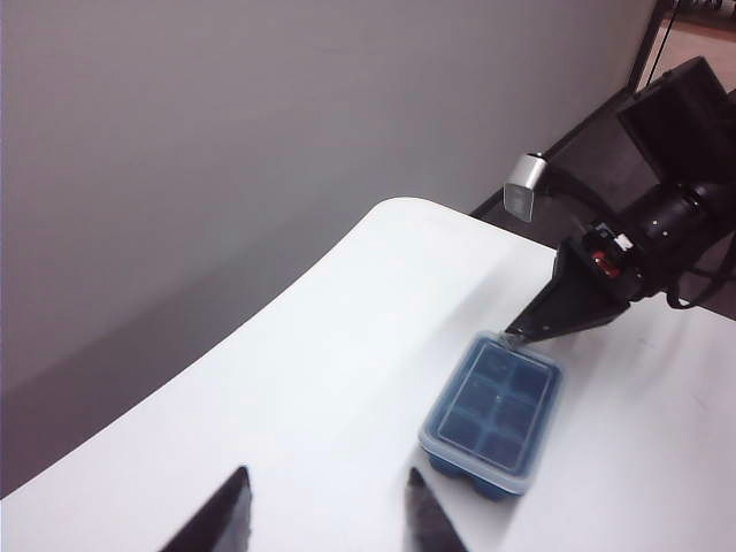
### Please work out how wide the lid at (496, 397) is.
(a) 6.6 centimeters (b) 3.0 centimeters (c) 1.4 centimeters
(a) 6.6 centimeters

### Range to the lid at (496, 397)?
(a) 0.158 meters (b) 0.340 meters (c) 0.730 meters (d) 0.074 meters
(b) 0.340 meters

